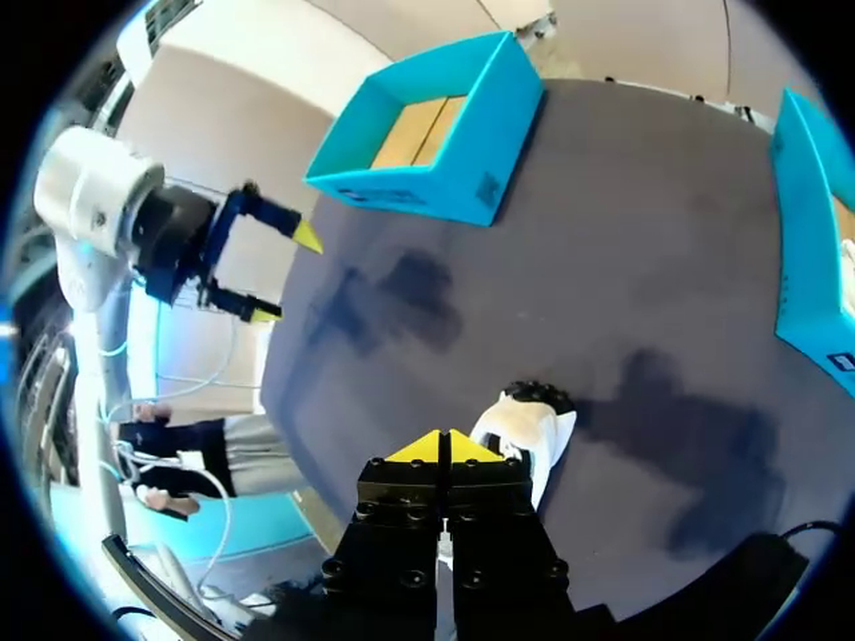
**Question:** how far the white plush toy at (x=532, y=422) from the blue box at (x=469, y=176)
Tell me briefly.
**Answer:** About 26.9 centimetres apart.

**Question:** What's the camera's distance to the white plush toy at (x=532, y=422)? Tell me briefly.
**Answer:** Looks like 21.6 centimetres.

